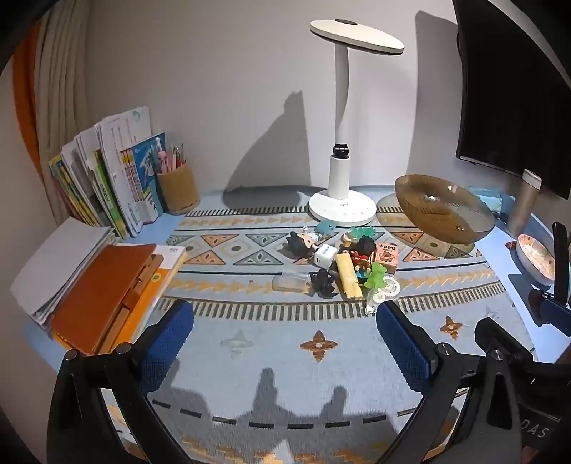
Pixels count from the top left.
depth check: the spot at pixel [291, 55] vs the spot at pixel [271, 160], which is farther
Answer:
the spot at pixel [271, 160]
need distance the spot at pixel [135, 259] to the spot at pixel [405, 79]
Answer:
70.7 centimeters
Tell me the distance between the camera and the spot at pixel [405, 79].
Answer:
37.0 centimeters
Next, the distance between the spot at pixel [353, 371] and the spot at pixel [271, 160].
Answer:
49.6 centimeters
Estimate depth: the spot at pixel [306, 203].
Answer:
52.7 centimeters
